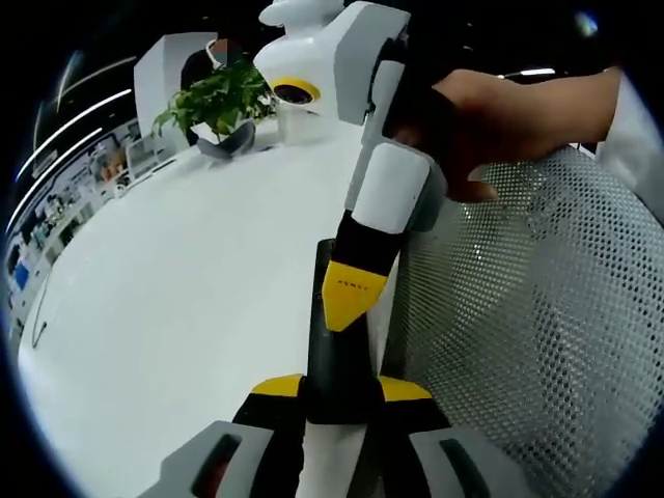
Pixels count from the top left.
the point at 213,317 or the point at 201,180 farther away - the point at 201,180
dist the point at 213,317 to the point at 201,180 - 39.7 centimetres
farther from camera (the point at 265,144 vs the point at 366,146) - the point at 265,144
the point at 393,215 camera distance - 7.2 centimetres
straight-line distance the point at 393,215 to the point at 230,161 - 56.2 centimetres
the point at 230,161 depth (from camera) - 46.5 centimetres
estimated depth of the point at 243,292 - 17.4 centimetres
